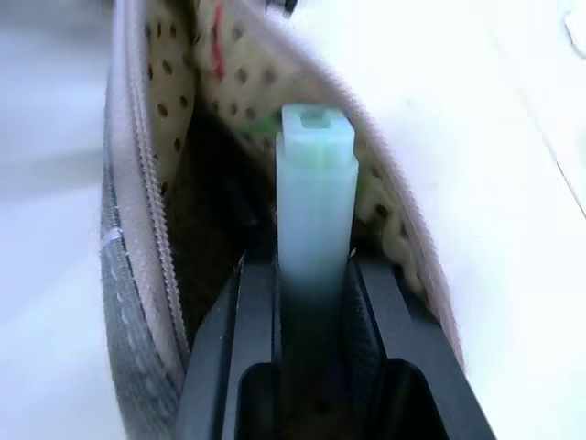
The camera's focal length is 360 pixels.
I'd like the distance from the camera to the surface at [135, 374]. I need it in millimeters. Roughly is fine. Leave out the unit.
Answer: 66
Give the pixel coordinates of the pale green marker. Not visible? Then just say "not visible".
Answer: [313, 211]
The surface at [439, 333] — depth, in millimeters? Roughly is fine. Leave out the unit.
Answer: 63
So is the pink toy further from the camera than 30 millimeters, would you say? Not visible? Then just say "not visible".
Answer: not visible
